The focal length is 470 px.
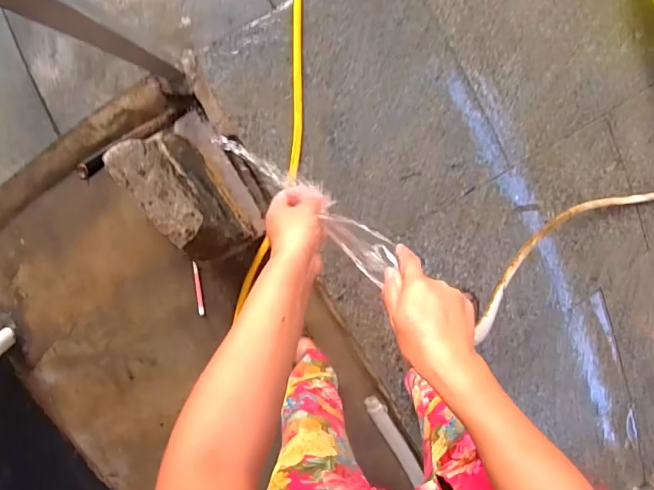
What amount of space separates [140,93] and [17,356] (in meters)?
0.792

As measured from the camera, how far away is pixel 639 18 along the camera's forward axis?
1045 mm

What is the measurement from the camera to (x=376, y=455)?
1.275 meters

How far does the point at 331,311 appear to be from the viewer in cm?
115.1

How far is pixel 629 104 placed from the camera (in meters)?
1.103

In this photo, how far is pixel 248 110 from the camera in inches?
40.16

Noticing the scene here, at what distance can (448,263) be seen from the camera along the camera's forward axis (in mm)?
1150

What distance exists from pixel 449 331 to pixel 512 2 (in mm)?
989

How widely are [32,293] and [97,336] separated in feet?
0.704

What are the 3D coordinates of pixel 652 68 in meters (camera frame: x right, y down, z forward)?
(0.965, -0.527, 1.087)

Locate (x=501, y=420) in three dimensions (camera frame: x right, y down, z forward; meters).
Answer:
(0.148, 0.151, 0.365)

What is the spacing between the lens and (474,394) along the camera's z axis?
37.9cm

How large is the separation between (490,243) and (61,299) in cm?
112.2

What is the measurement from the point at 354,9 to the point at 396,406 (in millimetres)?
1002

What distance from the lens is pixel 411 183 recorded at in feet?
3.609

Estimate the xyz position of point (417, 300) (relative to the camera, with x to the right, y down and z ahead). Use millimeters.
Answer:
(84, 51, 430)

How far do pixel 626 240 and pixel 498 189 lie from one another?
477 mm

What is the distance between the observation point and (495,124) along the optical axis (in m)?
1.082
